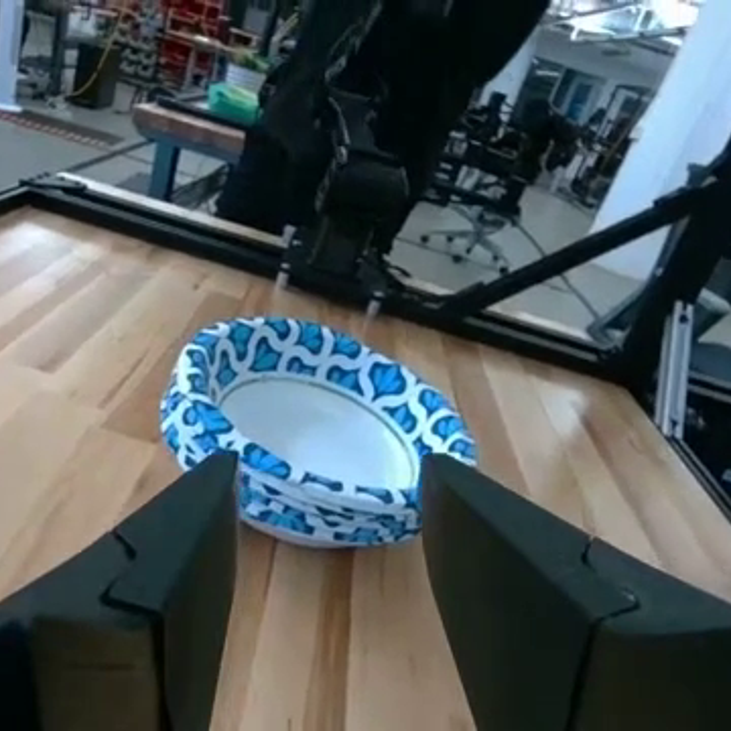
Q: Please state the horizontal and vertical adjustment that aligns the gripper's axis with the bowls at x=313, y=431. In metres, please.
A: 0.011 metres right / 0.131 metres down
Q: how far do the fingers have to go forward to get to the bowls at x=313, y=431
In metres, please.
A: 0.301 metres
